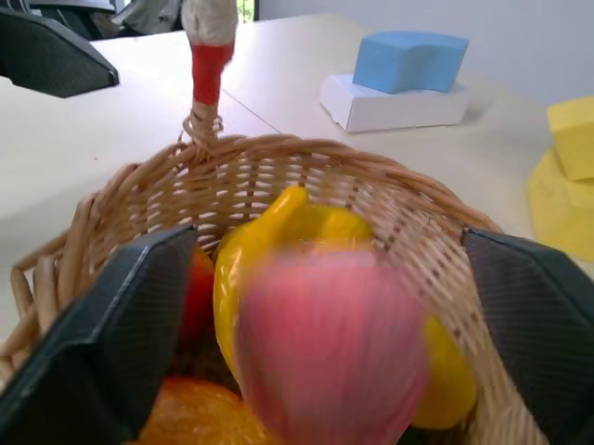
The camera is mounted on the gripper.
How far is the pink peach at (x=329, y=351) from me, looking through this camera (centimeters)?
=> 9.7
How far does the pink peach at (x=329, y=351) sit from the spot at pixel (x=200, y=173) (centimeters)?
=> 12.8
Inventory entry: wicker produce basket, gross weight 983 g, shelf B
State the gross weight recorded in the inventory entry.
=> 983 g
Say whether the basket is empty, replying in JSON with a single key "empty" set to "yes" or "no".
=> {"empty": "no"}
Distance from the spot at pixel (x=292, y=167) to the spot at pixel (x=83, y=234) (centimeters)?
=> 12.2
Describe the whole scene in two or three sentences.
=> A wicker basket holding yellow, red and orange items that look like fruit or vegetables sits on a pale table, with a blurry pink round object close to the camera between two dark gripper fingers. Behind the basket are a blue block on top of a white one, and yellow blocks stand at the right edge. The basket's handle has a red and white wrapping.
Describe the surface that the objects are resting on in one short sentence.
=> They are on a smooth, pale tabletop.
